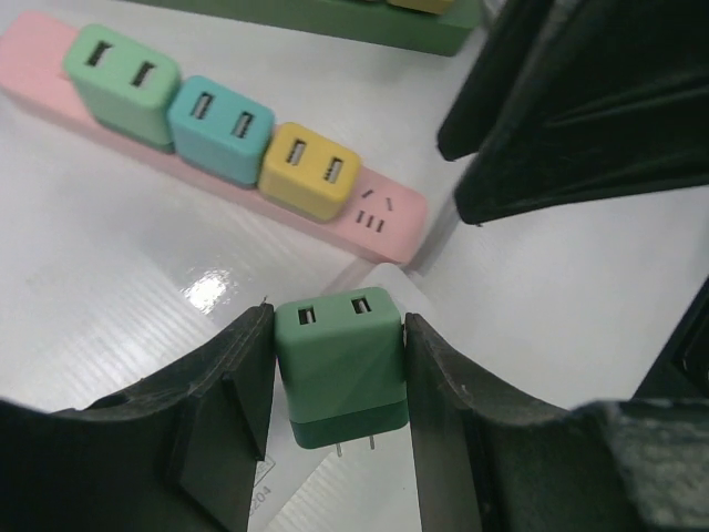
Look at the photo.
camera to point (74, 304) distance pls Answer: Somewhere near 0.218m.
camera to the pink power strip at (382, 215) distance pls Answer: Somewhere near 0.243m.
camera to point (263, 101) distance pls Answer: Somewhere near 0.262m.
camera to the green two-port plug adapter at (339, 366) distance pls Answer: Somewhere near 0.133m.
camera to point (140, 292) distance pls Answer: Somewhere near 0.227m.
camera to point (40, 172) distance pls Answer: Somewhere near 0.222m.
